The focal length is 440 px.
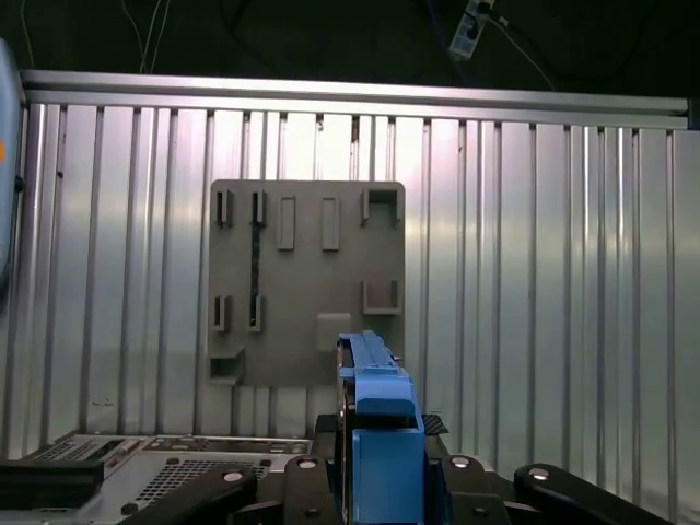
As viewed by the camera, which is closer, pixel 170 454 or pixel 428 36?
pixel 170 454

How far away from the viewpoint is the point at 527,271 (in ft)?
1.573

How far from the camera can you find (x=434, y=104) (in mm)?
490

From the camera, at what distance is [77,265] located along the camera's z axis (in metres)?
0.463

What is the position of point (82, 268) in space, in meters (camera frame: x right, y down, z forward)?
(-0.285, 0.001, 0.463)

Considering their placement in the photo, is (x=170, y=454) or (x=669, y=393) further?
(x=669, y=393)

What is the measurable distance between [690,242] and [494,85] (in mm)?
1004

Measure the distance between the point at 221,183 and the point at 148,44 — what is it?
1142 millimetres

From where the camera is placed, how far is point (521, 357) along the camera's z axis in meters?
0.474

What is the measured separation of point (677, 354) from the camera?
0.479 meters

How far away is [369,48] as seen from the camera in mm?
1322

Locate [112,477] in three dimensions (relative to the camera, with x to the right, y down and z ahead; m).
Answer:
(-0.192, 0.171, 0.350)

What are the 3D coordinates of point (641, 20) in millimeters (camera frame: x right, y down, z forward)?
(935, -786, 1366)

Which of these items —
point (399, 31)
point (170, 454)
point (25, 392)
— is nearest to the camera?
point (170, 454)

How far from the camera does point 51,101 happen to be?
470 mm

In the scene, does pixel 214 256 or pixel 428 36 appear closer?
pixel 214 256

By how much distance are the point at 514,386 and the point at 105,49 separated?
1.484 meters

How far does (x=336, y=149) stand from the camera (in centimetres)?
47.9

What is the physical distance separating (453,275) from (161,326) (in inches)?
12.61

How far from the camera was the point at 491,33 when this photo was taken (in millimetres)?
1340

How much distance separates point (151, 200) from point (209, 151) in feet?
0.272

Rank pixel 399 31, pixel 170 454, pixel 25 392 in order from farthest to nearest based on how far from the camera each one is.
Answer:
1. pixel 399 31
2. pixel 25 392
3. pixel 170 454

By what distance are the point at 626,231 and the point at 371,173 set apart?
29.4cm
